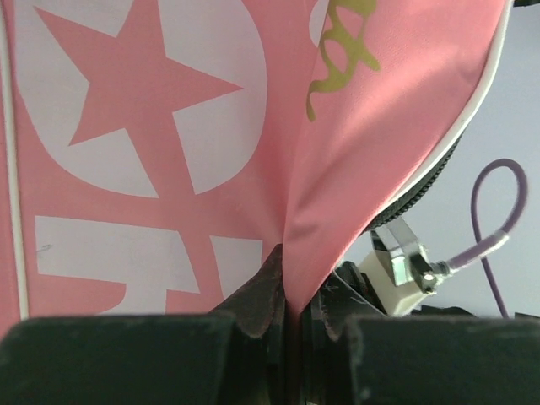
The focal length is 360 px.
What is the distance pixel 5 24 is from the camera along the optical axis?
17.8cm

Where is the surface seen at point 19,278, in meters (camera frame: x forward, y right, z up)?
(0.195, -0.126, -0.038)

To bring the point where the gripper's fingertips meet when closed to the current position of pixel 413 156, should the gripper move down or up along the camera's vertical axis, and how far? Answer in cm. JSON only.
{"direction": "up", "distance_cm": 3.3}

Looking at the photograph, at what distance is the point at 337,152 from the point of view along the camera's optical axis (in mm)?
110

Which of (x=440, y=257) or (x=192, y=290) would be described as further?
(x=440, y=257)

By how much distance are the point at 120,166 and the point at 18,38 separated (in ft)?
0.236

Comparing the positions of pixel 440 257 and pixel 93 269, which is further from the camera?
pixel 440 257

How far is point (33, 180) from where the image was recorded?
0.632 feet

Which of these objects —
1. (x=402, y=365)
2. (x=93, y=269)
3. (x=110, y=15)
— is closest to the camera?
(x=402, y=365)

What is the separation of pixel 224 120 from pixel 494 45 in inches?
4.91

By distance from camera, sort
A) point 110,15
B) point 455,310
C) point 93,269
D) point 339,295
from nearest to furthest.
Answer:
point 339,295, point 110,15, point 93,269, point 455,310

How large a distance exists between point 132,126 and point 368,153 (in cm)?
13.0

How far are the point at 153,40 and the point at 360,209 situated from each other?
13.9cm

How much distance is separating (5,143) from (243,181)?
0.114 m

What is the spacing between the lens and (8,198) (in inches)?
7.41

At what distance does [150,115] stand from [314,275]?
0.129m

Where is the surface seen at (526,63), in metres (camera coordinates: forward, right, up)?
(0.588, 0.447, 0.243)

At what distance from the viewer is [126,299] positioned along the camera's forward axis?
20.5 centimetres

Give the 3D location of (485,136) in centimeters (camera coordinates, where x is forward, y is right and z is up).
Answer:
(66.5, 41.8, 12.9)

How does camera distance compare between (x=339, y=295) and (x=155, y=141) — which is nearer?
(x=339, y=295)

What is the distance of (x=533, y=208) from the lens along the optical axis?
666 mm

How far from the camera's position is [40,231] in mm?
197

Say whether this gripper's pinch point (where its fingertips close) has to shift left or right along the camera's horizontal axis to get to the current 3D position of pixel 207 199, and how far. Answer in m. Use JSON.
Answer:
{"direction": "left", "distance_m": 0.045}

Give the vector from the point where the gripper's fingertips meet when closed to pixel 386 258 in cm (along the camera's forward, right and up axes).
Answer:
(10.1, 7.0, -1.9)

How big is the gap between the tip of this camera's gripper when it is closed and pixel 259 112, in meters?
0.076

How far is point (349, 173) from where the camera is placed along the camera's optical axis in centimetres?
10.8

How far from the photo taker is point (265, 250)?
196 millimetres
